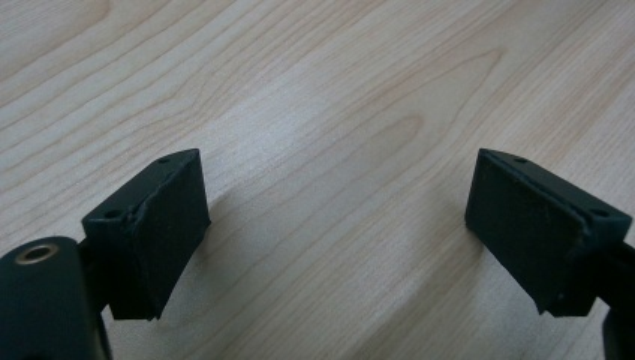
The distance between the camera and the spot at pixel (524,173) comes out to 8 centimeters.
The distance between the camera and the spot at pixel (131,276) comes out to 6 centimeters.
The distance between the camera and the spot at pixel (102,122) comes out to 12 centimeters.
The distance between the camera and the spot at pixel (417,134) comes out to 12 centimeters.
